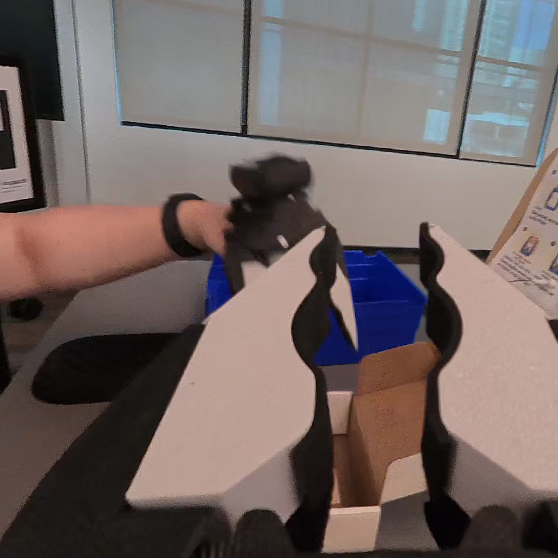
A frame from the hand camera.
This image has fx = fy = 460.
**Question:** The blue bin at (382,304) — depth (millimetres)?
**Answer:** 607

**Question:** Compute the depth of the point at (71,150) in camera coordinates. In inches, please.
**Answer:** 114.7

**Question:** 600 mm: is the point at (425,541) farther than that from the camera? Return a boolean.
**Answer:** False

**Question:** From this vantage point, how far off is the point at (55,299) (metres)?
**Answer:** 2.502

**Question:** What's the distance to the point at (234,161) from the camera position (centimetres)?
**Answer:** 309.9

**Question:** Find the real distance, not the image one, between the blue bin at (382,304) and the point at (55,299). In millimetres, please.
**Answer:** 2215

